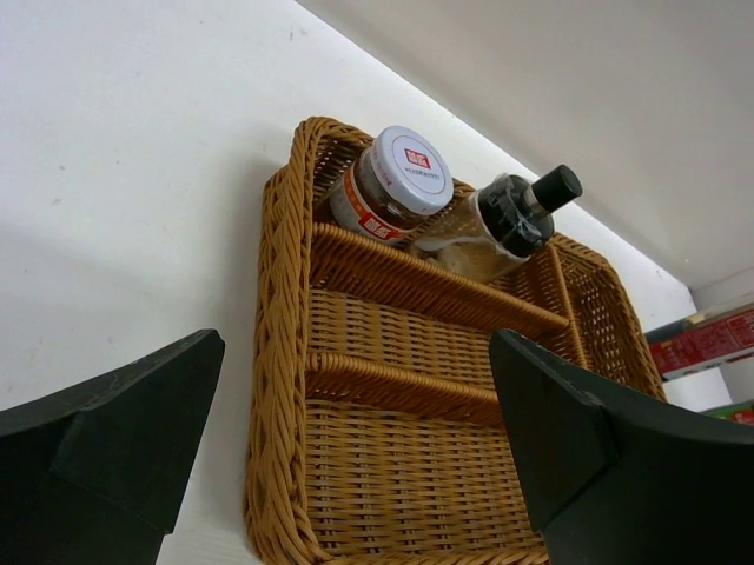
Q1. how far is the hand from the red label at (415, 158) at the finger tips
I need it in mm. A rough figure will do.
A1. It's 177 mm.

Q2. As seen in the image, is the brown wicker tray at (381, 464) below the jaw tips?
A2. Yes.

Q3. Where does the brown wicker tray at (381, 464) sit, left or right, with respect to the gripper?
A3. Should be right.

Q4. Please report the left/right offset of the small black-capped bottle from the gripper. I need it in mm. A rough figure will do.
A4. Estimate: 92 mm right.

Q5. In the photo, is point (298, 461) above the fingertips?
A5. No.

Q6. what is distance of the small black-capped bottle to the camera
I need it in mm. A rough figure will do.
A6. About 320 mm.

